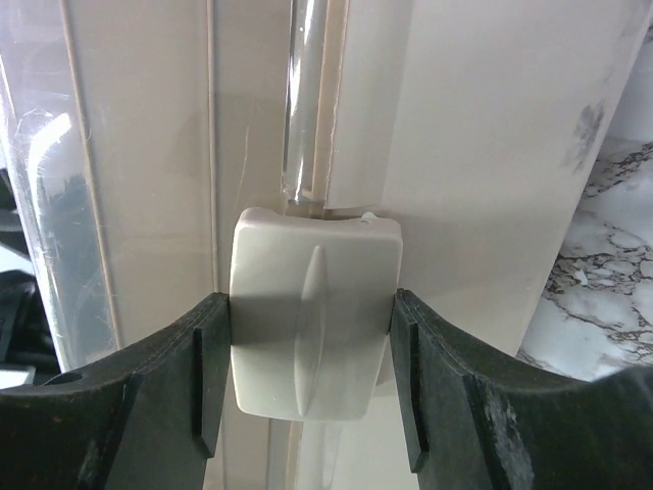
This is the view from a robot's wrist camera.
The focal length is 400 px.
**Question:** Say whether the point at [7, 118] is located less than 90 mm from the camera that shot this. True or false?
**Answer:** False

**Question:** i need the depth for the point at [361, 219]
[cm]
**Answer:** It's roughly 13.6 cm from the lens.

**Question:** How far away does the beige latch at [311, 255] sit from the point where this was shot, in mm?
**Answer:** Estimated at 127 mm.

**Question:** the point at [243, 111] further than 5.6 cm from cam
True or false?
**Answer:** True

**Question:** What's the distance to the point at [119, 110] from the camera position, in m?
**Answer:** I'd say 0.130 m.

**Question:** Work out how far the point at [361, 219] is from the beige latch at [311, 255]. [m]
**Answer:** Close to 0.022 m.

